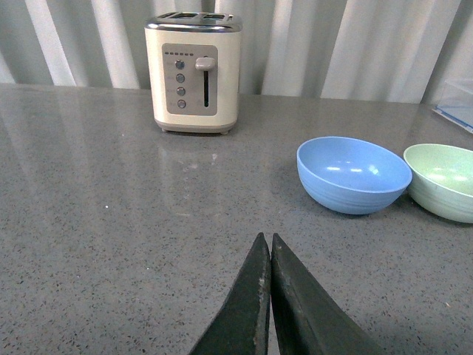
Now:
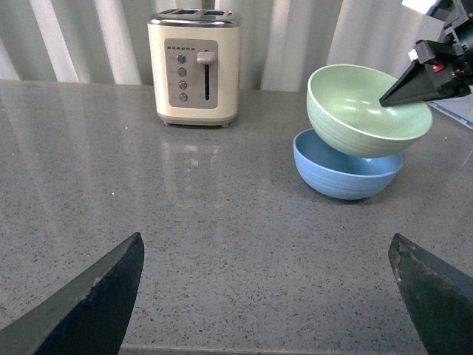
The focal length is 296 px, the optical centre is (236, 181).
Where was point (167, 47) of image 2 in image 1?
[165, 53]
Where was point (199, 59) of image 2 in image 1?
[197, 65]
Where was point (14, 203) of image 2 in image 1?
[2, 217]
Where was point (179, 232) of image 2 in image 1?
[176, 250]
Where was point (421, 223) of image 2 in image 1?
[430, 240]
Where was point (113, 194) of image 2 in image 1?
[107, 207]
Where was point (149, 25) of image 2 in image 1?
[146, 30]
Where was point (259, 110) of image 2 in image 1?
[260, 116]
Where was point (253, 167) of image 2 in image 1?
[254, 178]
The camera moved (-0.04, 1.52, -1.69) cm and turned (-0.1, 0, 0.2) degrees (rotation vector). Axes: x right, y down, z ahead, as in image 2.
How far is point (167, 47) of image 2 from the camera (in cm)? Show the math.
Same point in image 1: (165, 53)
Lens distortion: small
Without the rotation = (165, 53) rotated by (0.1, 0, -0.2) degrees = (164, 53)
Parallax in y = 53 - 47 = 6 px, too small to triangulate
Depth by eye ≈ 46.2 cm
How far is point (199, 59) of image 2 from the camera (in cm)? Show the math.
Same point in image 1: (197, 65)
Lens distortion: small
Without the rotation = (197, 65) rotated by (0.1, 0, -0.2) degrees = (197, 65)
Parallax in y = 65 - 59 = 6 px, too small to triangulate
Depth by eye ≈ 45.6 cm
